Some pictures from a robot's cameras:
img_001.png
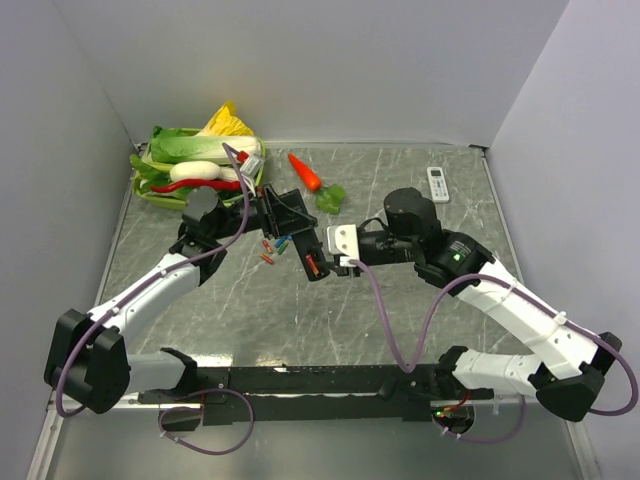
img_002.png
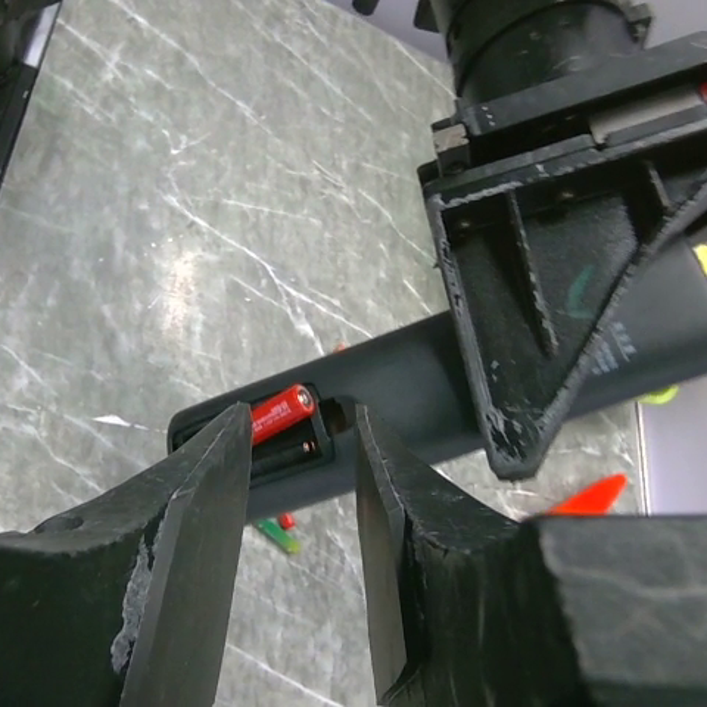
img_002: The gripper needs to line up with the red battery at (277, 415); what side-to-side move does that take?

0.8cm to the left.

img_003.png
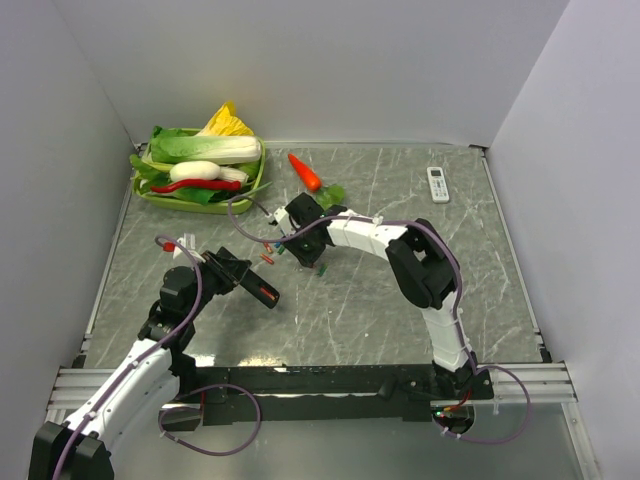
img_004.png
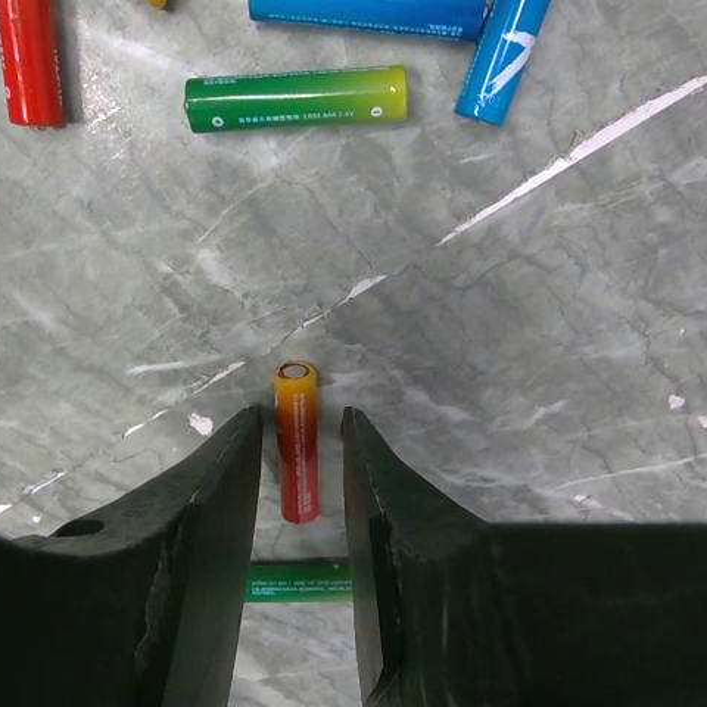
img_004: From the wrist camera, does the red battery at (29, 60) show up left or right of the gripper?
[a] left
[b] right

a

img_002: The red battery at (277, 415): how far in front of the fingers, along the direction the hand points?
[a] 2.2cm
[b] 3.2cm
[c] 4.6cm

a

